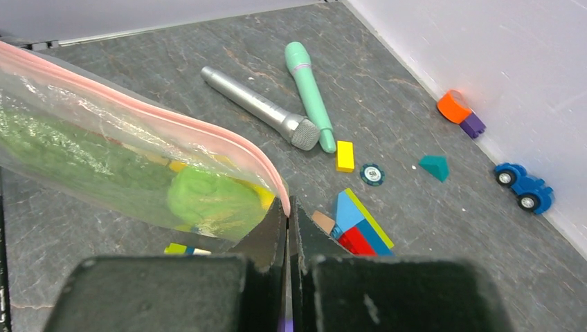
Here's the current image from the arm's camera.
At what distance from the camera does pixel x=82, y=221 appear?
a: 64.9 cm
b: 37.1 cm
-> b
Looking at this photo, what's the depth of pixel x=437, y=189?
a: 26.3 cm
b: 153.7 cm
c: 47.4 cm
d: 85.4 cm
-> c
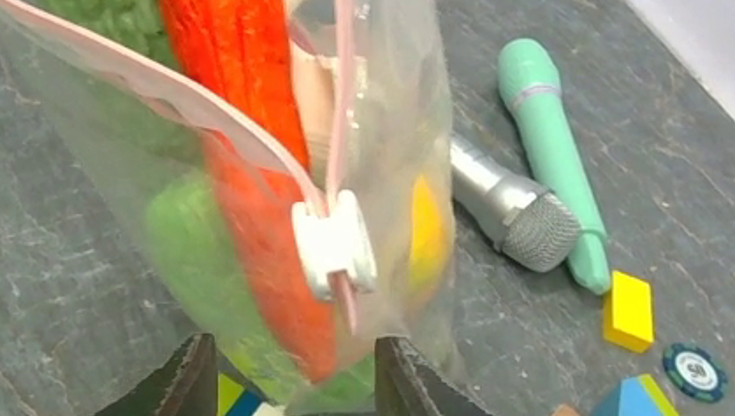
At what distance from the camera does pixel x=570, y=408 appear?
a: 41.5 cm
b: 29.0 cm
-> a
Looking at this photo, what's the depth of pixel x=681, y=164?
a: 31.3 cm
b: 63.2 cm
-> b
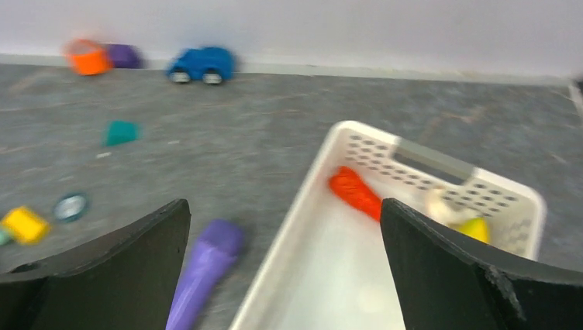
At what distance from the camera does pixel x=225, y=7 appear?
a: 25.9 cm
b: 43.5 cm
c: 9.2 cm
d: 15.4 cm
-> b
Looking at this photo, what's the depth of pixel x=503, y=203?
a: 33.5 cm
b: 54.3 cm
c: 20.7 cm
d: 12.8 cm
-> a
